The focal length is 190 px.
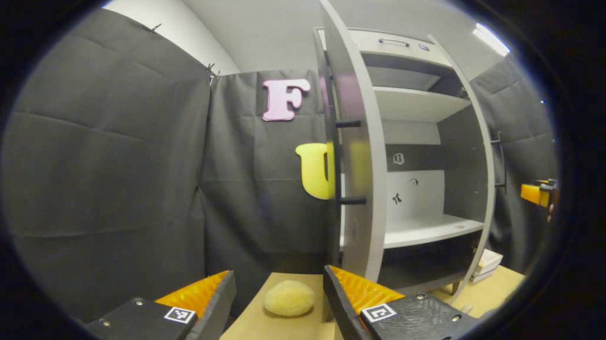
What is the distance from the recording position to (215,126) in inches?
39.03

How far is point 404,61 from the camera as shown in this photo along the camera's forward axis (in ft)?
1.59

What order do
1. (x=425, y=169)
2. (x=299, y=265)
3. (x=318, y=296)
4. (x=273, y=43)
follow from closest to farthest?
1. (x=318, y=296)
2. (x=425, y=169)
3. (x=299, y=265)
4. (x=273, y=43)

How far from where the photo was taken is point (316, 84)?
1047 millimetres

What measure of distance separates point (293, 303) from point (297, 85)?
123.8cm

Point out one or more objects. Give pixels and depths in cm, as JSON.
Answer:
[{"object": "grey cabinet", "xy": [418, 138], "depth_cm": 70.8}]

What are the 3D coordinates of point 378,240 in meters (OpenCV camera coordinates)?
(0.080, 0.081, 0.171)

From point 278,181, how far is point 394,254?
27.04 inches

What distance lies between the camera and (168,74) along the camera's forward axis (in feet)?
2.19

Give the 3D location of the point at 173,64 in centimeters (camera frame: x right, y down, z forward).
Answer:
(-68.2, -69.0, 69.4)

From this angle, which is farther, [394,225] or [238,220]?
[238,220]

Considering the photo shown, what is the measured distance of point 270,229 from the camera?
3.002ft

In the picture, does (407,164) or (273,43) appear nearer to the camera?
(407,164)

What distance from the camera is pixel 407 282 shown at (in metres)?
0.47

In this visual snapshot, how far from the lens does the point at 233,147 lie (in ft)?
3.20

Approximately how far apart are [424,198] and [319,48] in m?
0.76

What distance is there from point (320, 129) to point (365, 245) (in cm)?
85.9

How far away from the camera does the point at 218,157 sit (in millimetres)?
958
